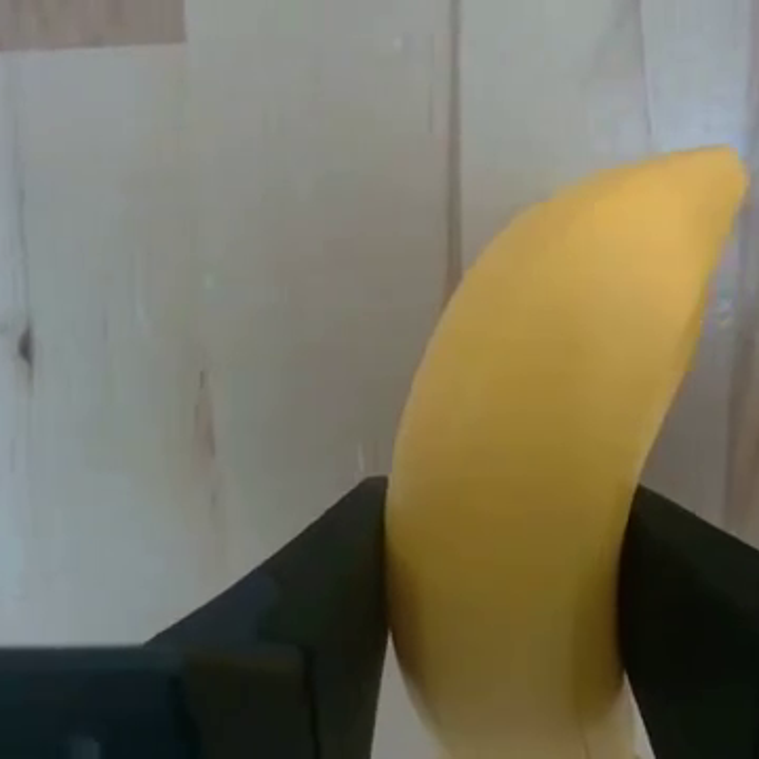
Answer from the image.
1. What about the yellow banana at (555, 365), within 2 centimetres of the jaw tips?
no
